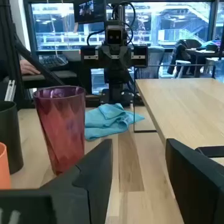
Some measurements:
Operator: For the next grasp on the tall translucent pink-red tumbler at (61, 126), shift left or shift right?
Robot: left
Operator: How much reach is still needed along the approach axis to get level with the tall translucent pink-red tumbler at (61, 126)?
Robot: ~21.2 cm
